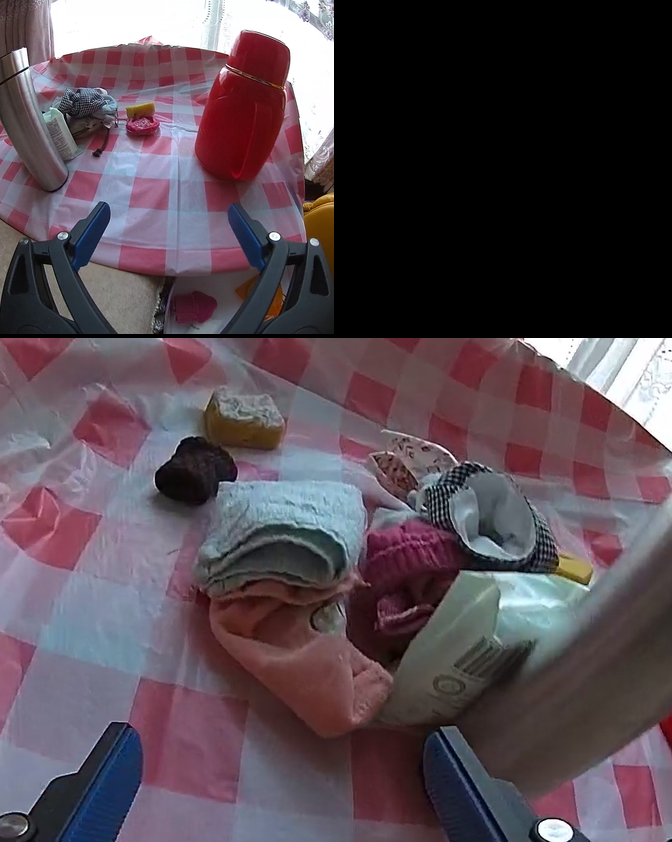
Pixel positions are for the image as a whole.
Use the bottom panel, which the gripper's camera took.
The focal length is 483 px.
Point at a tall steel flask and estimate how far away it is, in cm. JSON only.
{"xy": [666, 628], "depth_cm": 12.2}
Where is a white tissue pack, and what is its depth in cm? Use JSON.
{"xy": [470, 667], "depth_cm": 20.1}
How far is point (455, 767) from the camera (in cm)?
8.9
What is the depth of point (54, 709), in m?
0.205
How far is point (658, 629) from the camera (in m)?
0.124
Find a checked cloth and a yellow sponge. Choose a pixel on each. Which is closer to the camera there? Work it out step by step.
Checked cloth: at (493, 511), depth: about 26.9 cm
Yellow sponge: at (245, 418), depth: about 38.4 cm
Comparison: 26.9 < 38.4
Answer: checked cloth
